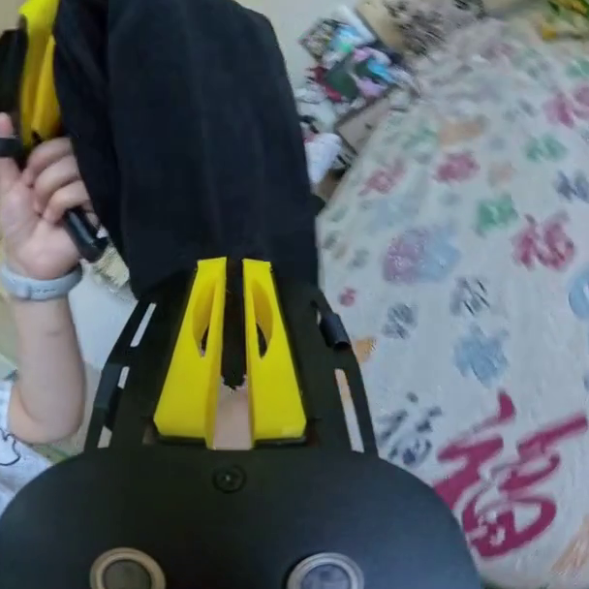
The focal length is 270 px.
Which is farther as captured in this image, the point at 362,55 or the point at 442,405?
the point at 362,55

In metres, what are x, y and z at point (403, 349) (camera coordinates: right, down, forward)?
(0.193, 0.096, 0.467)

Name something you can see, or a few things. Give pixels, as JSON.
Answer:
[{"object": "patterned quilt", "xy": [542, 232]}, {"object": "black long pants", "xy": [194, 116]}]

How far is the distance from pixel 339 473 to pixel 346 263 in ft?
2.409

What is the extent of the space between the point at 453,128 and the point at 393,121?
55.3 centimetres

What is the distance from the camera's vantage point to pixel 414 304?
509 millimetres

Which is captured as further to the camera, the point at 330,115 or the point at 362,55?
the point at 330,115

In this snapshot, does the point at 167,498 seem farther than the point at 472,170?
No

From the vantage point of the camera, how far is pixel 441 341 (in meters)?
0.421

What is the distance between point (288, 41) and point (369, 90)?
1.104m

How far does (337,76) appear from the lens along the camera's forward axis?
1708 millimetres

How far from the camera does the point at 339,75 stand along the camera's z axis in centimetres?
169.2

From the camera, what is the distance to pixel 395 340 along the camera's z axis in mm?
490

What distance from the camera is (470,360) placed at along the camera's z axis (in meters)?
0.364

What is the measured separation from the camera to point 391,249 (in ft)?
2.149

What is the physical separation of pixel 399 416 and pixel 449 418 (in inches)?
3.15

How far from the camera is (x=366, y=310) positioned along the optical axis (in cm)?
59.3

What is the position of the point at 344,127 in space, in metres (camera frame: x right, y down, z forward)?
(0.441, -1.275, 1.894)
